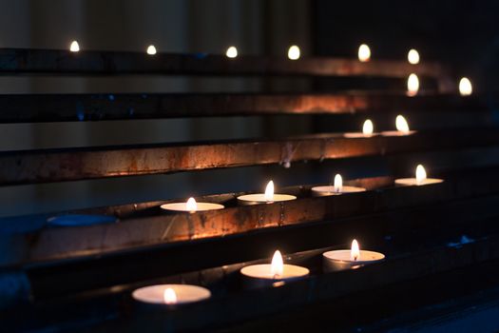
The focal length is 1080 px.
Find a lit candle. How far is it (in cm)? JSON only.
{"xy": [171, 294], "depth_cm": 51.6}
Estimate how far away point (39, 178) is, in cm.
58.6
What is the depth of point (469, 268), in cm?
61.7
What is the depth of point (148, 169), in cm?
62.0
